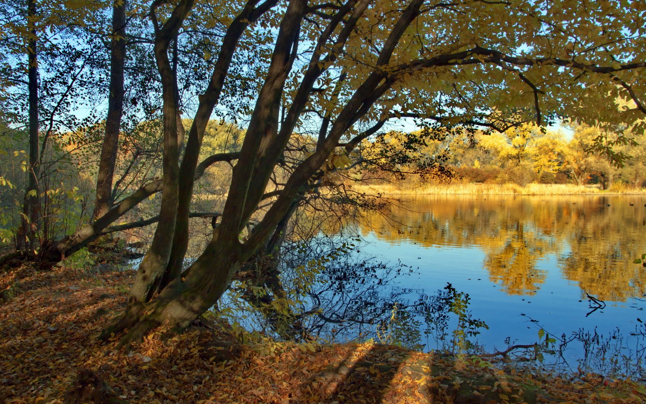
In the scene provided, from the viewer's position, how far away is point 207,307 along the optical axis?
380 centimetres

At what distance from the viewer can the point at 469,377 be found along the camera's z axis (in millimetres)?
3247

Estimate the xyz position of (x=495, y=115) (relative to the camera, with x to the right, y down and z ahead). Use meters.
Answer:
(3.20, -1.60, 7.68)

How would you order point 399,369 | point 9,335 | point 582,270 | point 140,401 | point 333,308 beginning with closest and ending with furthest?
point 140,401
point 399,369
point 9,335
point 333,308
point 582,270

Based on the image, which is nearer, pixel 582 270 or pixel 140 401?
pixel 140 401

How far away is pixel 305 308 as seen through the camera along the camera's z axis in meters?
7.67

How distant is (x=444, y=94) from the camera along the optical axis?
7.63 meters

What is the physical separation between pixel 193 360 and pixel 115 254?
7583 millimetres

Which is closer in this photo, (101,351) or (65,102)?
(101,351)

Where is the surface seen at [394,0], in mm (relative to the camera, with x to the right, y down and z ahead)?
(876, -2472, 5088)

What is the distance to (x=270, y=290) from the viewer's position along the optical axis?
353 inches

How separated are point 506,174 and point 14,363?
3691cm

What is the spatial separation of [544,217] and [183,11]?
21.6 metres

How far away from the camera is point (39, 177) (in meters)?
7.28

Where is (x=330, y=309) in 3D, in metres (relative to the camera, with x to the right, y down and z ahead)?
(0.13, 2.04, 7.77)

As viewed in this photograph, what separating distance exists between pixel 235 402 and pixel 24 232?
19.5ft

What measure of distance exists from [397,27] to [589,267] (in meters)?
9.76

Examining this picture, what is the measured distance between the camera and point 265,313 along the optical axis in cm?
592

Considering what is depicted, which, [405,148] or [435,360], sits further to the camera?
[405,148]

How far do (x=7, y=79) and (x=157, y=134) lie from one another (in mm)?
3790

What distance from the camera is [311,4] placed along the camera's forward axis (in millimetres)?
6498

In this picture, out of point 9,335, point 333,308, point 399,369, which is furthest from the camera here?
point 333,308

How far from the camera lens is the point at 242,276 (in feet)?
30.7
